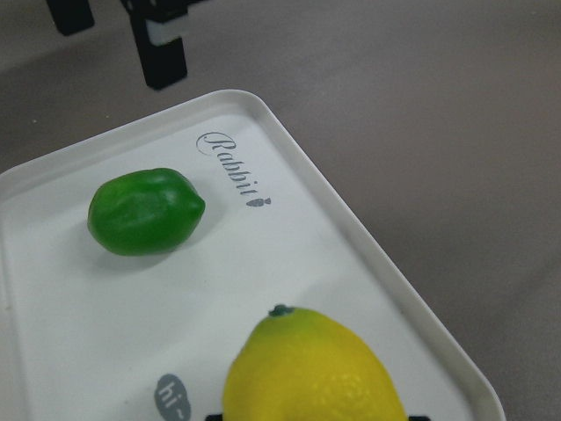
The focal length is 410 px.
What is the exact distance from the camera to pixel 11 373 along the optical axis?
0.223 meters

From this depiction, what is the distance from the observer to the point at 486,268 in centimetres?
24.6

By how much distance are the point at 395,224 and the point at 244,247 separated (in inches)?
3.95

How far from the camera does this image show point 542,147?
0.299m

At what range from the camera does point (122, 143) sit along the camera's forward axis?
319 mm

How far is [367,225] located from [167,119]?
7.06 inches

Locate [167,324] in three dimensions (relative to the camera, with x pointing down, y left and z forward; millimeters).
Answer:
(66, 65, 236)

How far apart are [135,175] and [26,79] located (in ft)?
0.709

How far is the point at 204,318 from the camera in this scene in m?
0.237

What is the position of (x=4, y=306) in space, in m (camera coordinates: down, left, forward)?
(0.058, 0.167, 0.246)

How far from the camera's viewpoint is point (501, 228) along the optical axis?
0.261 metres

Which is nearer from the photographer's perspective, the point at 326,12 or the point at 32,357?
the point at 32,357

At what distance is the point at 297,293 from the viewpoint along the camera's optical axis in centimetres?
24.2

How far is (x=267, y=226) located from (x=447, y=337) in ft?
0.411

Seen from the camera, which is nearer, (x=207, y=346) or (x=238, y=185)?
(x=207, y=346)

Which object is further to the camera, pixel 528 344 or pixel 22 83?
pixel 22 83

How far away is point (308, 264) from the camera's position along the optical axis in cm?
25.3

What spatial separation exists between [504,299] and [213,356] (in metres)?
0.169

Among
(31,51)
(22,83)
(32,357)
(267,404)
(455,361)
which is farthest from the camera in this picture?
(31,51)

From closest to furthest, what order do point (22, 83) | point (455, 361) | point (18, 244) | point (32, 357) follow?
point (455, 361) < point (32, 357) < point (18, 244) < point (22, 83)

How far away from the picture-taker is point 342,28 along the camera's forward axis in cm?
40.0

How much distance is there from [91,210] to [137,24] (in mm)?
114

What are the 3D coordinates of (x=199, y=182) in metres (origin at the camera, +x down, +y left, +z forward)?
(-0.021, 0.059, 0.296)
